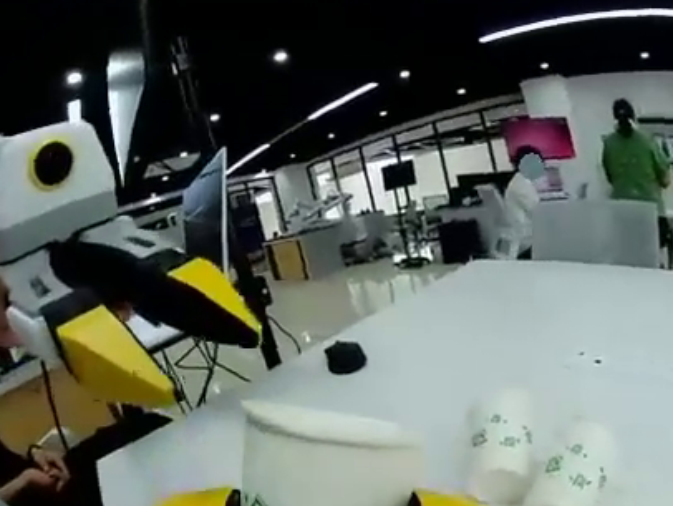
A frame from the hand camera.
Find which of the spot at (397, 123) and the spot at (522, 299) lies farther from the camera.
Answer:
spot at (397, 123)
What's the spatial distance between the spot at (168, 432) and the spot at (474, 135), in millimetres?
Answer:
5485
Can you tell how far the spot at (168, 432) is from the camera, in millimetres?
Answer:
456
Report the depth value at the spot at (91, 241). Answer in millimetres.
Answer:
153
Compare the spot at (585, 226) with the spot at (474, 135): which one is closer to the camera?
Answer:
spot at (585, 226)
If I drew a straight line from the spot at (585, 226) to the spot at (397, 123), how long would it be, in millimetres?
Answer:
5025
